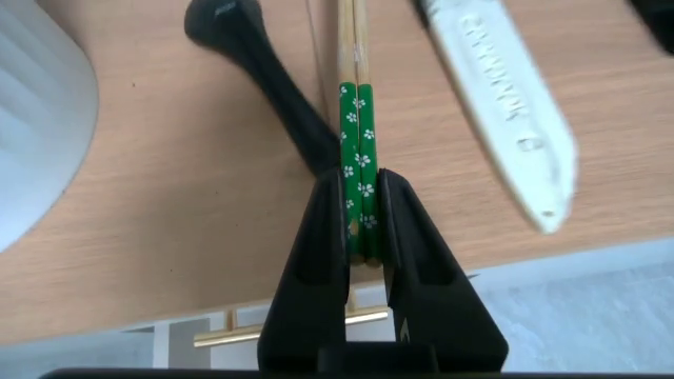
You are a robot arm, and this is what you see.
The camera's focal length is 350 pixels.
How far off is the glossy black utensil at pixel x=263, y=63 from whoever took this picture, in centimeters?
The camera is 17.9 centimeters from the glossy black utensil at pixel x=263, y=63.
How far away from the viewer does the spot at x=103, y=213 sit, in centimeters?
I'd estimate 17.0 centimeters.
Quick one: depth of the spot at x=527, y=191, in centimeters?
Estimated at 16.0 centimeters.
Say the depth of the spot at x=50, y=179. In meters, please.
Somewhere near 0.163 meters.
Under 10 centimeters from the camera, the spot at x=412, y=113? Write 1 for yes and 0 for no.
0
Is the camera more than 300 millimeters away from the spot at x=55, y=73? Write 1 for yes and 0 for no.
0
